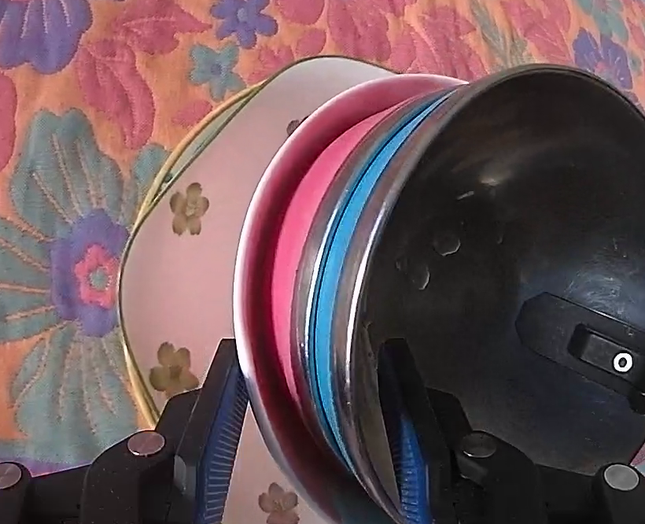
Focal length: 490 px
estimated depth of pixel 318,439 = 9.8 centimeters.
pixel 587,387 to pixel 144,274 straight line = 13.9 centimeters.
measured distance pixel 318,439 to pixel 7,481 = 6.3 centimeters.
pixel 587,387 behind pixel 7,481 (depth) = 6.8 centimeters.
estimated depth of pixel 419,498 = 7.5 centimeters.
